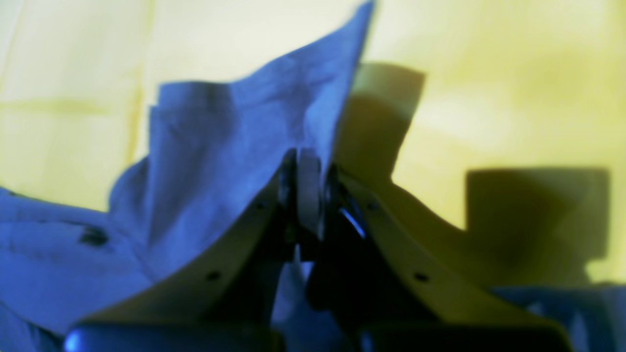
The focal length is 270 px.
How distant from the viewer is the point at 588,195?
103 mm

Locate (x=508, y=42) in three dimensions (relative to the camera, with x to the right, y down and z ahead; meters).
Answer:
(0.085, -0.059, 0.116)

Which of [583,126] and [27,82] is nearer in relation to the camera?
[583,126]

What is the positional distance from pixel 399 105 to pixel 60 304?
0.838 feet

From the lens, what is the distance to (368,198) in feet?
0.29

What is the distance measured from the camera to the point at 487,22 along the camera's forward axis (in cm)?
11.9

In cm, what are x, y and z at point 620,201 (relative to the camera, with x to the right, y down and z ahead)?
(11.7, 0.9, 10.0)

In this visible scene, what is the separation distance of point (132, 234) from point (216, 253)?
0.14 metres

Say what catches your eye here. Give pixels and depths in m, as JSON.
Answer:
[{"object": "T-shirt", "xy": [219, 161], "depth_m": 0.155}, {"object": "yellow cloth", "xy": [513, 98], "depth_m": 0.114}]

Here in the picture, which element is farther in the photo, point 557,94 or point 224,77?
point 224,77

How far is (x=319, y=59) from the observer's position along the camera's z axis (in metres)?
0.14

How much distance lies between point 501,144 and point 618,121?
4.0 centimetres

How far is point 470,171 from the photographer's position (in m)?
0.12

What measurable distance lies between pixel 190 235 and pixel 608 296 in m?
0.19

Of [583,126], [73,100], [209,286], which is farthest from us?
[73,100]

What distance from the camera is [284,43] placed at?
0.15 metres

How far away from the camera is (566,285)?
0.10 m

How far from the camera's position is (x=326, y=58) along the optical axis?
134 mm
